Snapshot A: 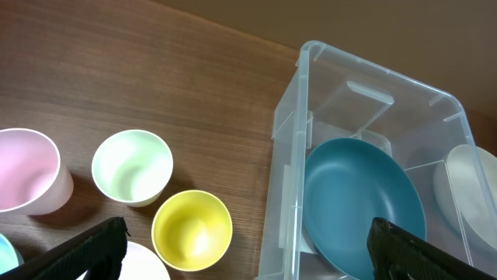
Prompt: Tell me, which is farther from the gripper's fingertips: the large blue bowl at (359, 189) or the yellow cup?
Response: The large blue bowl

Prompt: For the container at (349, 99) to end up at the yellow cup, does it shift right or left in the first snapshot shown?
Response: Left

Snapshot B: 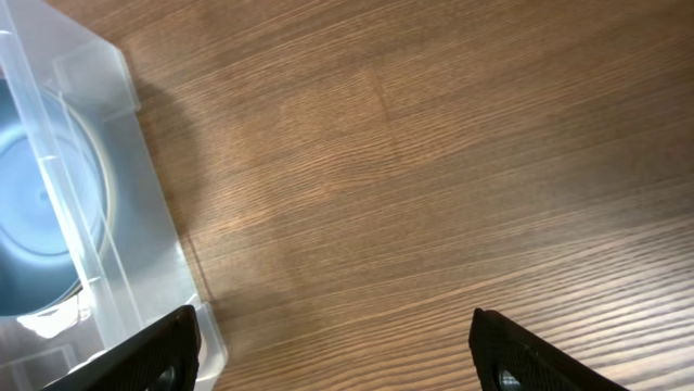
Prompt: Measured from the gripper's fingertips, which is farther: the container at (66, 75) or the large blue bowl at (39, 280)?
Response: The large blue bowl

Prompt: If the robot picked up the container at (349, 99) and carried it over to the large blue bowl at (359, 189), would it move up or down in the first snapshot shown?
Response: Down

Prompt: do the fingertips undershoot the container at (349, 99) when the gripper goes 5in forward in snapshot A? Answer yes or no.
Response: Yes

